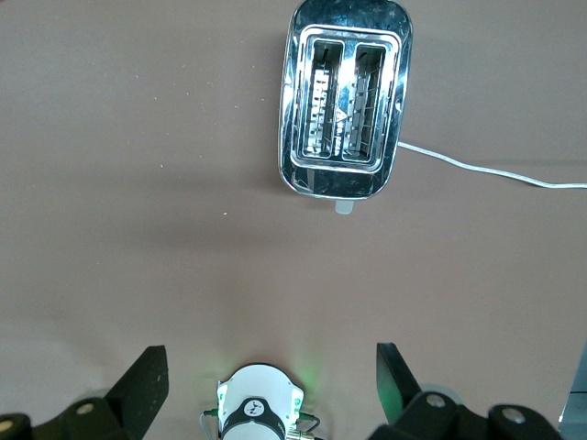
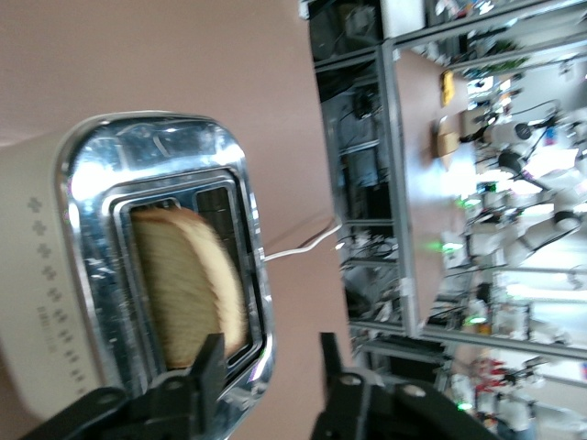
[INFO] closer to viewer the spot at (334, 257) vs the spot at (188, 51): The spot at (188, 51)
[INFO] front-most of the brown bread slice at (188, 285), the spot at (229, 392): The brown bread slice at (188, 285)
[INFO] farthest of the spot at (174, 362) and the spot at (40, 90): The spot at (40, 90)
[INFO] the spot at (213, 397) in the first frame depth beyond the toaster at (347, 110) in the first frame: 33 cm
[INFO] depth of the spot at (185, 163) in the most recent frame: 24 cm
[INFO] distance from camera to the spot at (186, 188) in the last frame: 24 cm
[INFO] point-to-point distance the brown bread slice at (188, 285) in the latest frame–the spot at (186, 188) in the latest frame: 7 cm
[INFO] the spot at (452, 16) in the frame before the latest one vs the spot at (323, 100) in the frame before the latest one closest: The spot at (323, 100) in the frame before the latest one
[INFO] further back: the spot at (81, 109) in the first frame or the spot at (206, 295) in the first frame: The spot at (206, 295) in the first frame
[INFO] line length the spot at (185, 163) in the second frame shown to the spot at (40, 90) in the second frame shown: 20 cm
